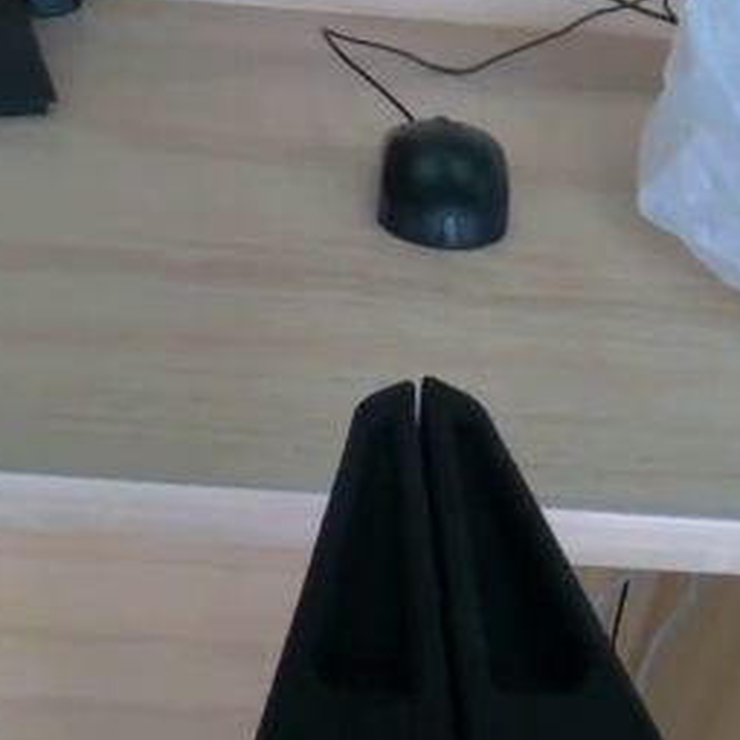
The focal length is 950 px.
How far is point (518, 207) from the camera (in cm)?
39.1
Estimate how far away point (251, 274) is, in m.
0.328
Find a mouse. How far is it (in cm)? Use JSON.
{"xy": [445, 204], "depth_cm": 35.2}
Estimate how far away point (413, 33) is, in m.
0.592
